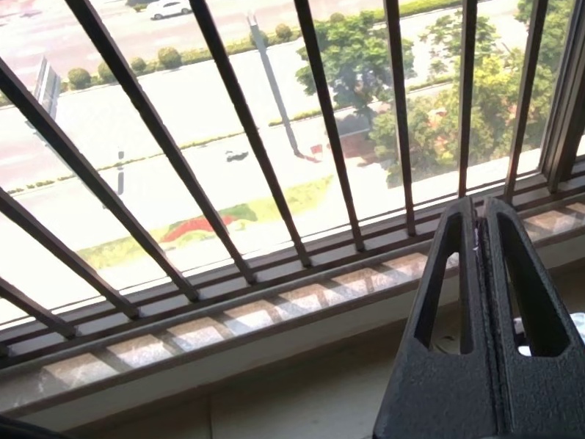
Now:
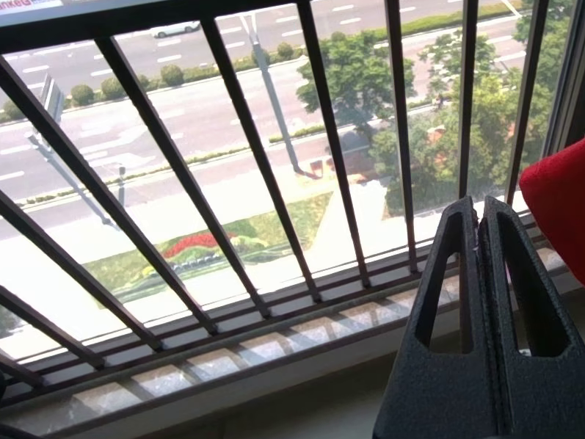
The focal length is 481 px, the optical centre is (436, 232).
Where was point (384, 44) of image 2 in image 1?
[383, 25]
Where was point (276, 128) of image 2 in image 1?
[275, 112]
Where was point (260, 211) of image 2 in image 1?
[259, 196]
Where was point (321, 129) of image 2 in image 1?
[319, 112]
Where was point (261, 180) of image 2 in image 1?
[257, 164]
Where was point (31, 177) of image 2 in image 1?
[28, 162]
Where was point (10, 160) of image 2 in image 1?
[8, 144]
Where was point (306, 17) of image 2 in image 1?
out of view
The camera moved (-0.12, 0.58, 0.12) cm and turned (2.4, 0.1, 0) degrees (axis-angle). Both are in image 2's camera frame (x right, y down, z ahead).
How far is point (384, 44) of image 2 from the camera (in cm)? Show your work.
Match in image 1: (383, 25)
Lens distortion: small
Corrected for the turn = (383, 25) rotated by (-2.4, -0.1, 0) degrees = (383, 48)
Parallax in y = 48 - 44 = 4 px, too small to triangulate
Estimated depth ~ 75.5 cm
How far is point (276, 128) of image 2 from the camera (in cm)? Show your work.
Match in image 1: (275, 112)
Lens distortion: small
Corrected for the turn = (275, 112) rotated by (-2.4, -0.1, 0) degrees = (276, 133)
Parallax in y = 133 - 128 = 5 px, too small to triangulate
Estimated depth ~ 79.9 cm
